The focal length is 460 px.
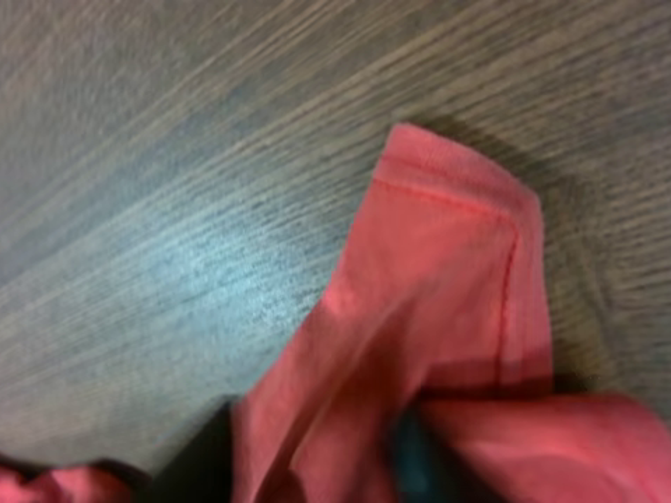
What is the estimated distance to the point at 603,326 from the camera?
0.101m

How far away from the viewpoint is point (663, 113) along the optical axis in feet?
0.296

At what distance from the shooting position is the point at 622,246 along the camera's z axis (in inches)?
3.83

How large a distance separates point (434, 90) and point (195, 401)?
127 mm

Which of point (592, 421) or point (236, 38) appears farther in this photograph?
point (236, 38)

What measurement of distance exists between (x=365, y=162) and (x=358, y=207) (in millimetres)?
12

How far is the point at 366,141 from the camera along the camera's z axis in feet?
0.380

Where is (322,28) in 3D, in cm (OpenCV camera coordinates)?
(-0.3, -5.7, 11.5)

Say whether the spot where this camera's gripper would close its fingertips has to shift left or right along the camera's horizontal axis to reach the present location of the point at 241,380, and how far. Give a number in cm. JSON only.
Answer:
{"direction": "left", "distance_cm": 2.9}

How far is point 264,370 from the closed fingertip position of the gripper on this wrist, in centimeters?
5.2

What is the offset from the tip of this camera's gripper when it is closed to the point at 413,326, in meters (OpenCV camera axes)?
(0.020, -0.017, 0.012)

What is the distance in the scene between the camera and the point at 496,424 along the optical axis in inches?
3.85

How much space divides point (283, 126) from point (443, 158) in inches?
1.82

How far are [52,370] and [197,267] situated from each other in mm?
99

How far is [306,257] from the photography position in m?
0.129

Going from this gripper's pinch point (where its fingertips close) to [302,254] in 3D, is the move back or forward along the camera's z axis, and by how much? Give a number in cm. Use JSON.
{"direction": "forward", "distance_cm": 3.4}

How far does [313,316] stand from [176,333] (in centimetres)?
5.9

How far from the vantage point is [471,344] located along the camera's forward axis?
105 millimetres

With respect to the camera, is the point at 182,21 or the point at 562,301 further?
the point at 182,21

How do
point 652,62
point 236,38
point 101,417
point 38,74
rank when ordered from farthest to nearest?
point 101,417, point 38,74, point 236,38, point 652,62

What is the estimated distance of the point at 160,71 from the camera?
0.138m

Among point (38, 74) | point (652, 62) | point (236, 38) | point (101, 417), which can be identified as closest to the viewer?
point (652, 62)

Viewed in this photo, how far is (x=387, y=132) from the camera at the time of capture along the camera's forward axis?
0.113 metres

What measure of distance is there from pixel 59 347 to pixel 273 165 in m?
0.129

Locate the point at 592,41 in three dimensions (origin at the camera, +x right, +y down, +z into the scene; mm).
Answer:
(52, -43, 93)

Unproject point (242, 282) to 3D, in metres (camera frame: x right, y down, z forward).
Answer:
(-0.029, 0.010, 0.140)
